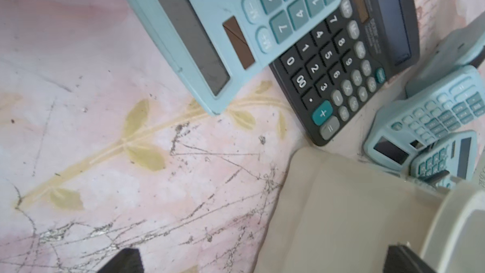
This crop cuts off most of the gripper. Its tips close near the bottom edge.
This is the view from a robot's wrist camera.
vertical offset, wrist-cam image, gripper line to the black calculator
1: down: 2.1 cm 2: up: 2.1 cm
2

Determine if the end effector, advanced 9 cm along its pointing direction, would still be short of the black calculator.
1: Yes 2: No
1

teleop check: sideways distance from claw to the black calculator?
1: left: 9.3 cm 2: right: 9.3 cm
2

